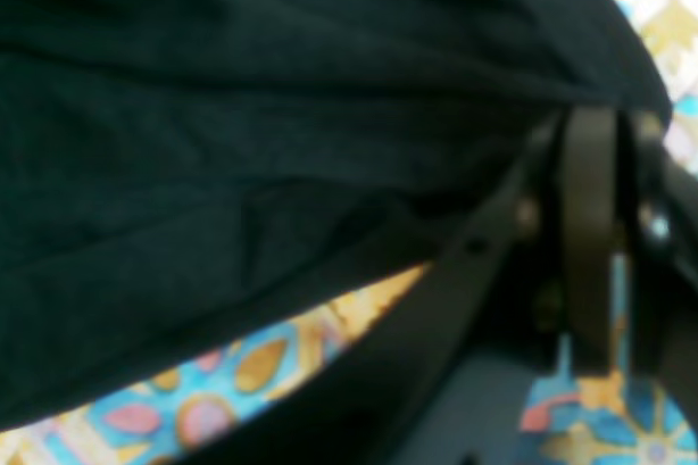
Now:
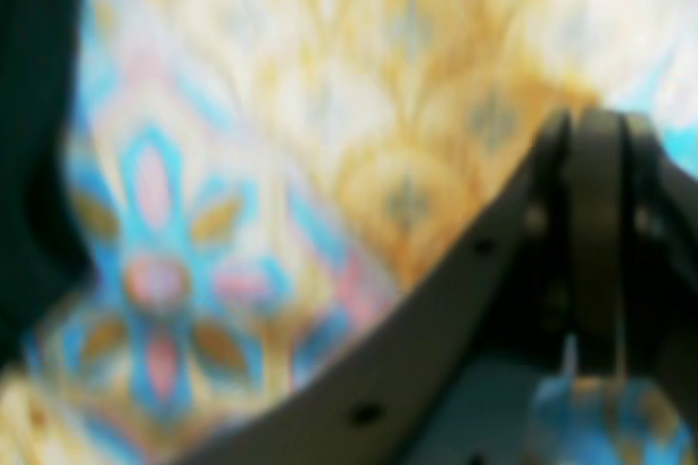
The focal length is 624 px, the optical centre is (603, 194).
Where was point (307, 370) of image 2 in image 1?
out of view
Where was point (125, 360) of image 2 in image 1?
out of view
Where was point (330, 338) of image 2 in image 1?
hidden
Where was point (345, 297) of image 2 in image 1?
hidden
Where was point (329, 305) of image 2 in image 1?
hidden
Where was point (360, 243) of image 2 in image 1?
hidden
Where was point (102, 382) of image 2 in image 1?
out of view
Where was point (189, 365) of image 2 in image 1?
out of view
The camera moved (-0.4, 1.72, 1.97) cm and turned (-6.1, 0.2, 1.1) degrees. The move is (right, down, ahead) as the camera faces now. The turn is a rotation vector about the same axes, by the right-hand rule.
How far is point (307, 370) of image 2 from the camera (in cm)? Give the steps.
Match in image 1: out of view, so can't triangulate
Depth ≈ 14.9 cm
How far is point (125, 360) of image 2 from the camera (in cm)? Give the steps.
Match in image 1: out of view, so can't triangulate
Depth ≈ 15.2 cm
